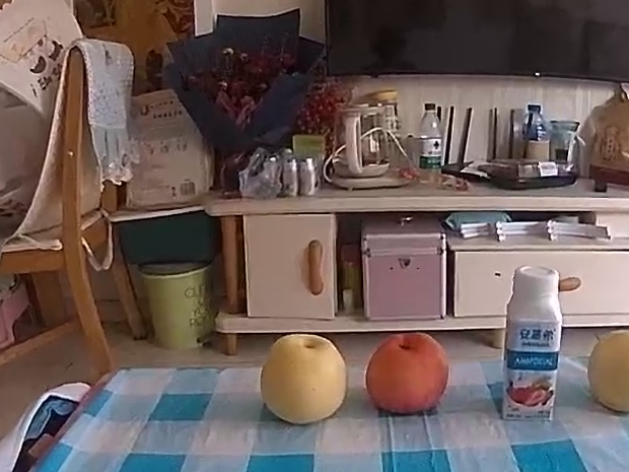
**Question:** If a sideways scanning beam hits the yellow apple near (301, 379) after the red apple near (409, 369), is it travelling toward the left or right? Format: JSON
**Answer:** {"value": "left"}

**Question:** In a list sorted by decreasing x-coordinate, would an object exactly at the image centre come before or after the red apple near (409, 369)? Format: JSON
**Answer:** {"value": "after"}

